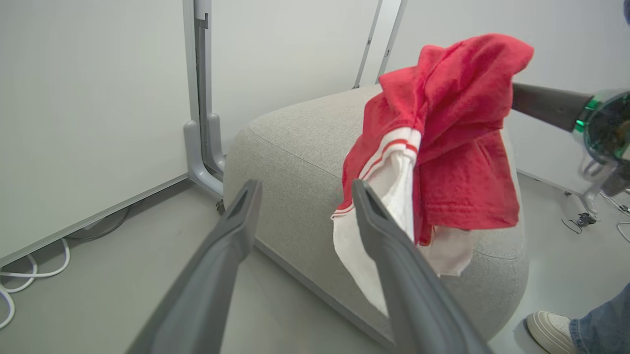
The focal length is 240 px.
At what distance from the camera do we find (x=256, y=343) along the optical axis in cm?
46.2

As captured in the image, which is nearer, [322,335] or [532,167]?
[322,335]

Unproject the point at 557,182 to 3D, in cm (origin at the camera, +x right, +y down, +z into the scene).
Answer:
(120.7, 5.6, 113.5)

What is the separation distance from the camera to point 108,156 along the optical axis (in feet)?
1.68

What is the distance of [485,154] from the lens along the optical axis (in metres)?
0.16

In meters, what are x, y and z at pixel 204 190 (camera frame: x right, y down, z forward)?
(-0.364, 0.065, 0.796)

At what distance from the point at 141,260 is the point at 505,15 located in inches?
62.79

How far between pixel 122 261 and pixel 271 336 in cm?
38.8

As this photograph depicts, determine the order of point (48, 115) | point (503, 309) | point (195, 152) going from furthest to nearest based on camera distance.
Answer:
1. point (195, 152)
2. point (48, 115)
3. point (503, 309)

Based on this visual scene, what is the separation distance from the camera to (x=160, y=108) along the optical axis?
0.57 metres

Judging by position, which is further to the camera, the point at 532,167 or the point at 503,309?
the point at 532,167

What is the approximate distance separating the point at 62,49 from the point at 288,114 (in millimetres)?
404

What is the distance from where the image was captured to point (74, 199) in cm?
48.7

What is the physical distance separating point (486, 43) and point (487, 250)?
271 mm

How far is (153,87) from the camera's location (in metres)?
0.53

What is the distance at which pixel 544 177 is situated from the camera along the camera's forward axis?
1.16 meters

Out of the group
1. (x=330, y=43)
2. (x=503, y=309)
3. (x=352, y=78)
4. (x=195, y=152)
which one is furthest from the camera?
(x=352, y=78)

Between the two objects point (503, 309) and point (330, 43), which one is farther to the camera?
point (330, 43)

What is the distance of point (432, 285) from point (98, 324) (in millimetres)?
638

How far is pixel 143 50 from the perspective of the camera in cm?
48.2

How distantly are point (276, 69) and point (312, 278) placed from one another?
71.0cm

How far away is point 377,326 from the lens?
1.323 feet

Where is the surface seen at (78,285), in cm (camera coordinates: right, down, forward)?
(-50.1, 24.5, 48.0)
